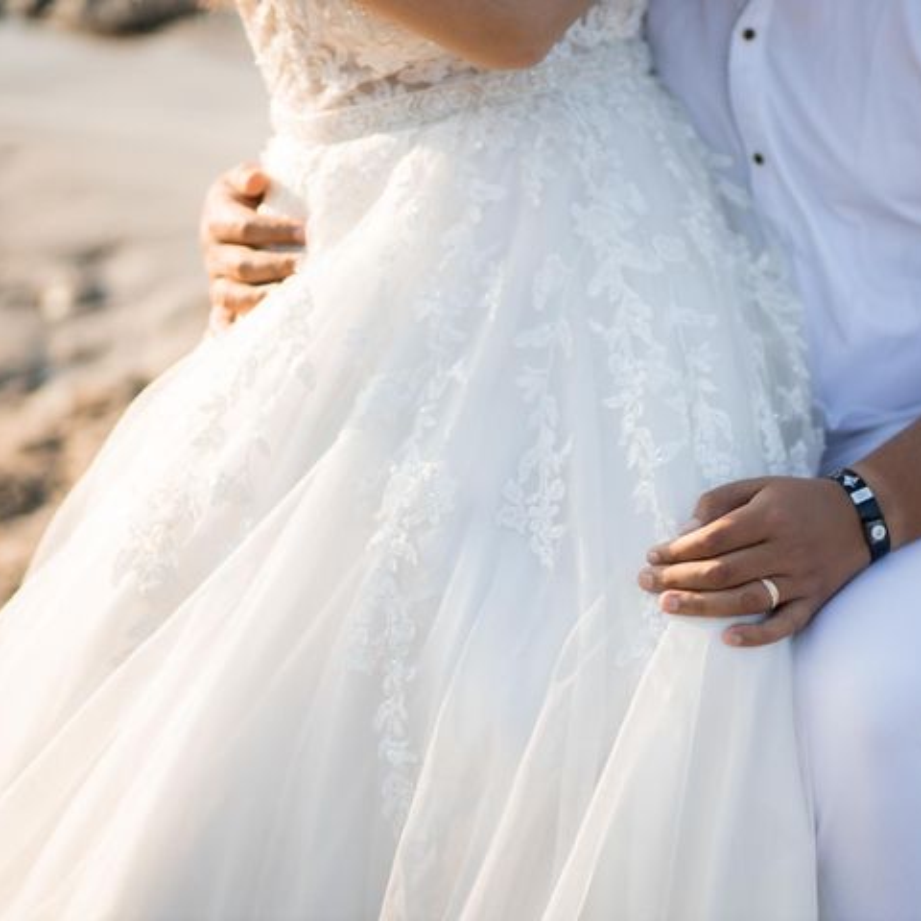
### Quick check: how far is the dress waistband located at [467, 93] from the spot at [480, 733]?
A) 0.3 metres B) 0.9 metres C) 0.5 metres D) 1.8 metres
C

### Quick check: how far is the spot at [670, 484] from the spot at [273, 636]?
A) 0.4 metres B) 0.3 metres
B

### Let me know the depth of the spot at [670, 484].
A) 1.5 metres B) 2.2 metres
A

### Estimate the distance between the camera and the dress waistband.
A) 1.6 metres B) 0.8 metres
A

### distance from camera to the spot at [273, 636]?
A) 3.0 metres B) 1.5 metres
B

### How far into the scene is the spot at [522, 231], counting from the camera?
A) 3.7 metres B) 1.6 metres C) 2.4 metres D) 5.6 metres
B

